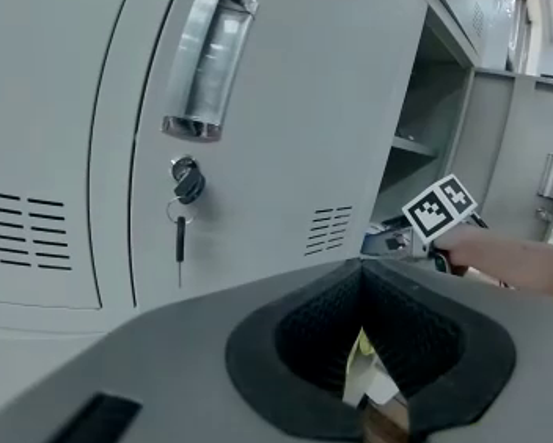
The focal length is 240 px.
<question>In this picture, how far from the camera is the spot at pixel (x=176, y=167)? Tell me briefly.</question>
<answer>16.8 centimeters.</answer>
<question>Along the viewing direction, how far away is the spot at pixel (x=151, y=27)? Tell me briefly.</question>
<answer>Looks like 12.7 centimeters.</answer>
<question>Quick one: the spot at pixel (x=501, y=137) nearer the lens than the spot at pixel (x=313, y=165)? Return a boolean.</question>
<answer>false</answer>
<question>Is it the case that the spot at pixel (x=464, y=32) lies farther from the camera than the spot at pixel (x=402, y=120)? Return a boolean.</question>
<answer>false</answer>
<question>If I'm looking through this camera, how far away is the spot at pixel (x=385, y=79)? Tell me briefly.</question>
<answer>23.0 centimeters, roughly.</answer>
<question>how far is the spot at pixel (x=176, y=167) from the spot at pixel (x=313, y=165) in real life
Tell me briefly.</question>
<answer>approx 12.7 centimeters</answer>
